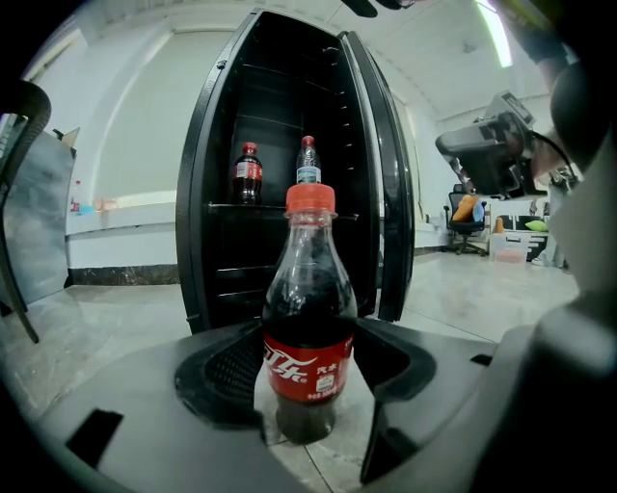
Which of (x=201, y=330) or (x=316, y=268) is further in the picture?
(x=201, y=330)

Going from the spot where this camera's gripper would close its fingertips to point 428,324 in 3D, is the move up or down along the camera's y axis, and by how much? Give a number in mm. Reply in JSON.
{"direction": "down", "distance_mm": 142}

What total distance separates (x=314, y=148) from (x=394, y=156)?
0.21m

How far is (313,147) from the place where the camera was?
13.89 inches

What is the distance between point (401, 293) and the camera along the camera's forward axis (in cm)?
26.8

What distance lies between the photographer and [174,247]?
1.838 feet

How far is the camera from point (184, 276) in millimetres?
154

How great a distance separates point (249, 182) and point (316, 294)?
279 millimetres

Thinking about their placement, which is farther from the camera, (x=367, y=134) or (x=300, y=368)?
(x=367, y=134)

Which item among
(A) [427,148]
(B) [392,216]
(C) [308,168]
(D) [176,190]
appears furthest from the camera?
(A) [427,148]

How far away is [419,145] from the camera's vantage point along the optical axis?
1693 mm

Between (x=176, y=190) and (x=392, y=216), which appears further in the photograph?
(x=392, y=216)

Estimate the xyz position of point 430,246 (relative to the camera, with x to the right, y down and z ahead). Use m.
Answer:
(1.680, -0.014, 1.626)

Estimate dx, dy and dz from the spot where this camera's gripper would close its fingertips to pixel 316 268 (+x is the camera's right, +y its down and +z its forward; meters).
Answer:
(-0.003, -0.043, -0.036)

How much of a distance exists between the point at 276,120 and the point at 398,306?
753 mm

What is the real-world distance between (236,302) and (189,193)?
187mm

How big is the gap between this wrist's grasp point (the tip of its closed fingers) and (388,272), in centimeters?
24.0

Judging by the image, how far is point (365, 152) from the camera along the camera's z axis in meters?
0.30

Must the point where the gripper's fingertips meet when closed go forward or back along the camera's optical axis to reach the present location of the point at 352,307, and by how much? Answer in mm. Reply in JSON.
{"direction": "back", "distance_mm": 32}

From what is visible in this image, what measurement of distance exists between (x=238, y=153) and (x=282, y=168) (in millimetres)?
175

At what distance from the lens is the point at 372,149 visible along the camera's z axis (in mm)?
295

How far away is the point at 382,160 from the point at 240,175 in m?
0.30

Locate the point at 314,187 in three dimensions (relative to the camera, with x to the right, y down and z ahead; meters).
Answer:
(0.004, -0.034, 0.077)

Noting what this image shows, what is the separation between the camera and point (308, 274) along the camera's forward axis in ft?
0.24

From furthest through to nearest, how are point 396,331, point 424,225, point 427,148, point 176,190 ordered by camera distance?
point 427,148, point 424,225, point 176,190, point 396,331

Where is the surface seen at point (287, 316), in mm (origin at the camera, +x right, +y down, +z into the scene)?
(-10, 34, 68)

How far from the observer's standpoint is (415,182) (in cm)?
170.4
